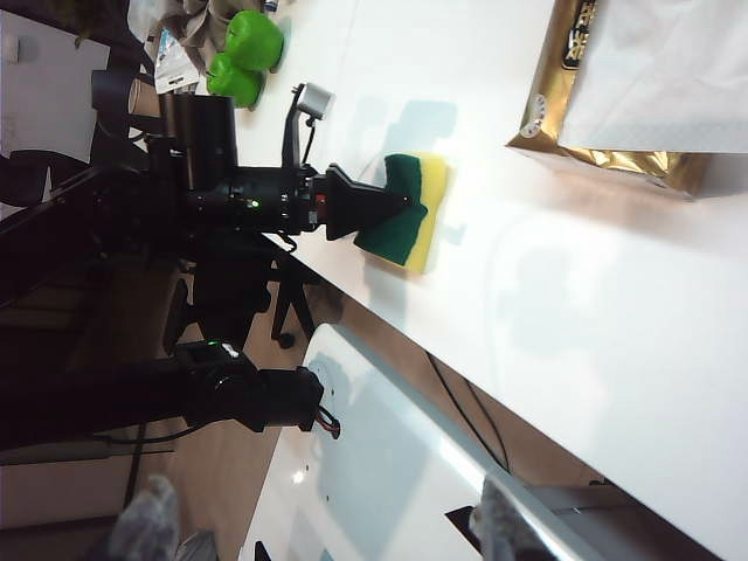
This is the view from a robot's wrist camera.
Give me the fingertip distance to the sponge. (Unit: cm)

39.2

